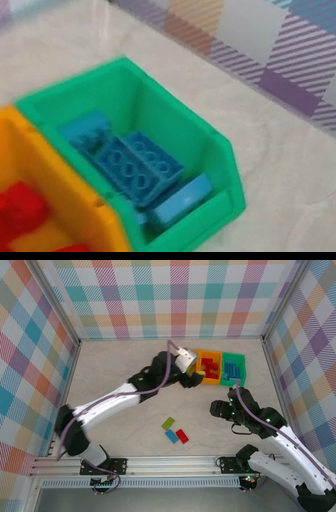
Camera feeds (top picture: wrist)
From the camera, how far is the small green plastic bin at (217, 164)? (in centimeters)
39.2 centimeters

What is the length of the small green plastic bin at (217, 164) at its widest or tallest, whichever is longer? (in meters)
0.184 meters

